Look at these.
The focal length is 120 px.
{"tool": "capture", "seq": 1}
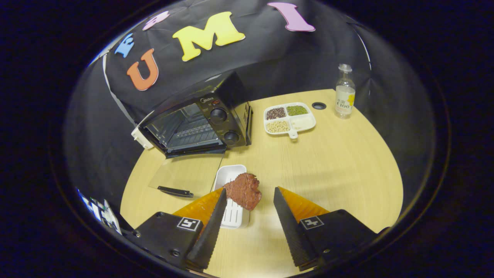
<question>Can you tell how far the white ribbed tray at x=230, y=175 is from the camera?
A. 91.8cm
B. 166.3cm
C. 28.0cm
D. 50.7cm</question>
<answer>C</answer>
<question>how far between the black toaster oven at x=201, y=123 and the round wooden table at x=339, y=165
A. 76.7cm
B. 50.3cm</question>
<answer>B</answer>
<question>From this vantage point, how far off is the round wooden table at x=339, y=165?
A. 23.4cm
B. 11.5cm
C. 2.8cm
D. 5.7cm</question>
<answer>A</answer>
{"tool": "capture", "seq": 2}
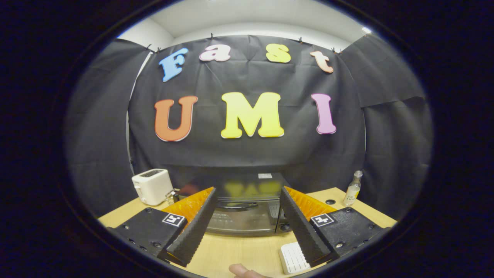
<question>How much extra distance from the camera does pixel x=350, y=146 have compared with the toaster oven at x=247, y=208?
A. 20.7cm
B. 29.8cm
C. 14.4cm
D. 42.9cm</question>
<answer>D</answer>
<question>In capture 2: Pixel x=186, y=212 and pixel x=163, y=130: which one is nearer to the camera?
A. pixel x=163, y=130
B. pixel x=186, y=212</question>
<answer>B</answer>
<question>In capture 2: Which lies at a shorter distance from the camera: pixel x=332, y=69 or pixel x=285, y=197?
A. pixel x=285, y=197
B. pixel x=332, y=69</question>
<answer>A</answer>
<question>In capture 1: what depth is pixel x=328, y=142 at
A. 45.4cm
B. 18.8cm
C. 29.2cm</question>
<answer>C</answer>
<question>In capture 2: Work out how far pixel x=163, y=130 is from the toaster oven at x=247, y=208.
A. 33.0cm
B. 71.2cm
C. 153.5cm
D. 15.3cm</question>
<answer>B</answer>
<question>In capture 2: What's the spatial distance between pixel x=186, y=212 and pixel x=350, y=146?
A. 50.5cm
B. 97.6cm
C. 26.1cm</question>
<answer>B</answer>
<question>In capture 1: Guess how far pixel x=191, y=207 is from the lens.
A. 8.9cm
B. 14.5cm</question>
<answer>A</answer>
